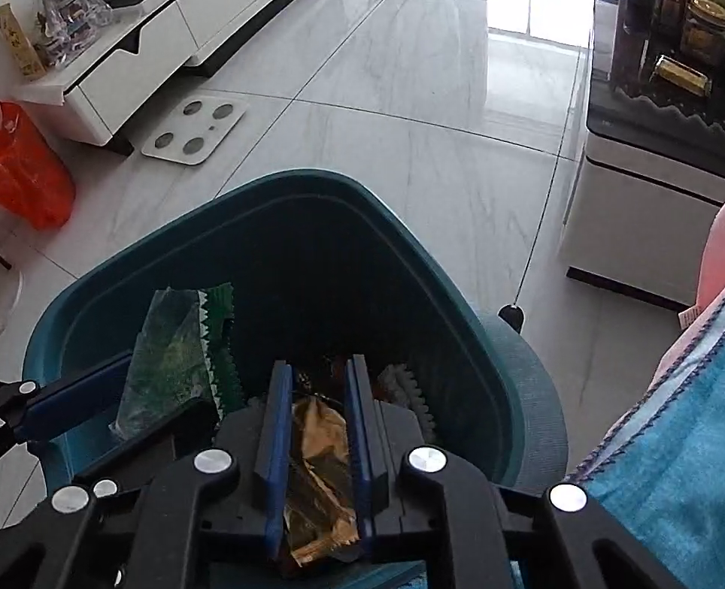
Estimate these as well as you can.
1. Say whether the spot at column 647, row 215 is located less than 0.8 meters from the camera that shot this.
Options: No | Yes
Yes
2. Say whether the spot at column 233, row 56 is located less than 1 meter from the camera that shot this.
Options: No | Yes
No
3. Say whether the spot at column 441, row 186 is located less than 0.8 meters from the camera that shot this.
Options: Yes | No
No
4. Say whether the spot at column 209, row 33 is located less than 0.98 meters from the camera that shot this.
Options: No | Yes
No
